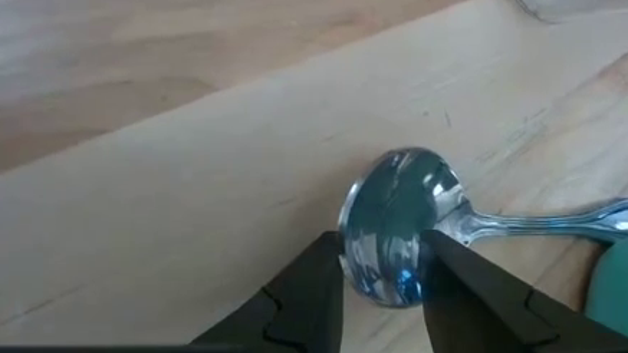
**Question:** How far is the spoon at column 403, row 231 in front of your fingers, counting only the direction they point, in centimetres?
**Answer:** approx. 0.7 centimetres

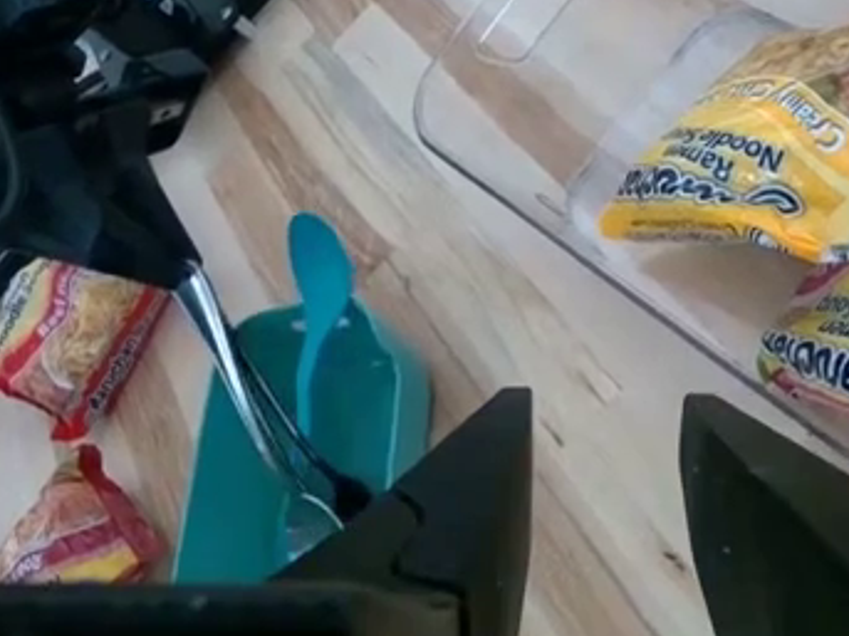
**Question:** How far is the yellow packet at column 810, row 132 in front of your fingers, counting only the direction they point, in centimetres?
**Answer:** approx. 17.5 centimetres

